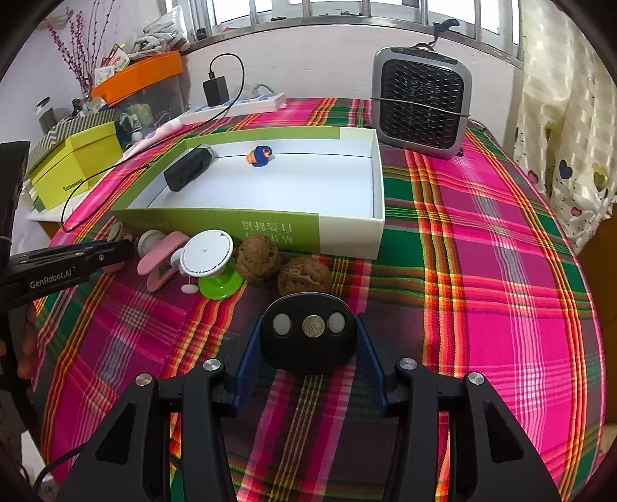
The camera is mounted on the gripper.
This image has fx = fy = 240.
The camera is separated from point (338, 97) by 19.3 in.
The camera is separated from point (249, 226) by 5.9 in.
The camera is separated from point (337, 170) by 8.7 in.
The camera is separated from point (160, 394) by 2.4 in.
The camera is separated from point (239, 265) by 5.3 in.
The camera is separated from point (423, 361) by 4.3 in.
